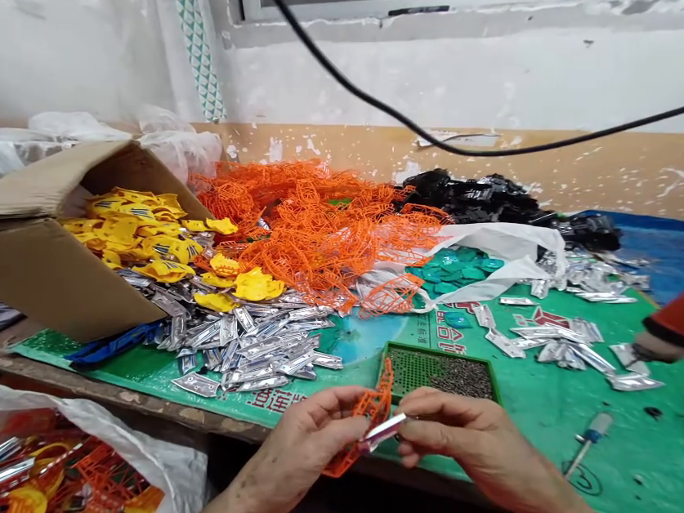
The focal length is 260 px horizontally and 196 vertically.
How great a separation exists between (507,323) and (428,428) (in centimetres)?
32.5

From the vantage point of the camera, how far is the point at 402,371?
343 millimetres

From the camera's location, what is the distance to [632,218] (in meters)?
0.877

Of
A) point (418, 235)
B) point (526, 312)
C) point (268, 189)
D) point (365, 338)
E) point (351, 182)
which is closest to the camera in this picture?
point (365, 338)

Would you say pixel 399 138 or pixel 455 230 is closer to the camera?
pixel 455 230

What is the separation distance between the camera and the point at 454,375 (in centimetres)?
33.8

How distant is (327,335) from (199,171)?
626 mm

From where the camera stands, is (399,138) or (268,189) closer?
(268,189)

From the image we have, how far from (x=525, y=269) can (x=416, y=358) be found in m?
0.308

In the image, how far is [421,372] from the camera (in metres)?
0.344

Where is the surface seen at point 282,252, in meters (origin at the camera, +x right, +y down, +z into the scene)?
(-0.120, -0.009, 0.510)

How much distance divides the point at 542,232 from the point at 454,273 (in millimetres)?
177

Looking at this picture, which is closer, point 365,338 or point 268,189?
point 365,338

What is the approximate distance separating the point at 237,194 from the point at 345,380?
560 mm

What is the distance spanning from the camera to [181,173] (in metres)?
0.581

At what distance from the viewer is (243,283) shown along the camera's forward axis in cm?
43.1

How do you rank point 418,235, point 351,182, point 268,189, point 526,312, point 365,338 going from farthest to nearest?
point 351,182 > point 268,189 > point 418,235 > point 526,312 > point 365,338

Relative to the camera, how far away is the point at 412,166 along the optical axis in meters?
0.859

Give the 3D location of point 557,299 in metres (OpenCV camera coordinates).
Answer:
(0.407, 0.109, 0.517)

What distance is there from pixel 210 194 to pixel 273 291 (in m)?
0.441

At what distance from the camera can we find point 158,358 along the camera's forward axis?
0.351 metres

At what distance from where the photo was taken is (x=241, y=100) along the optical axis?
0.796 metres

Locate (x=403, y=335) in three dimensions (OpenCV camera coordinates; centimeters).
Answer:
(9.7, 16.8, 41.7)
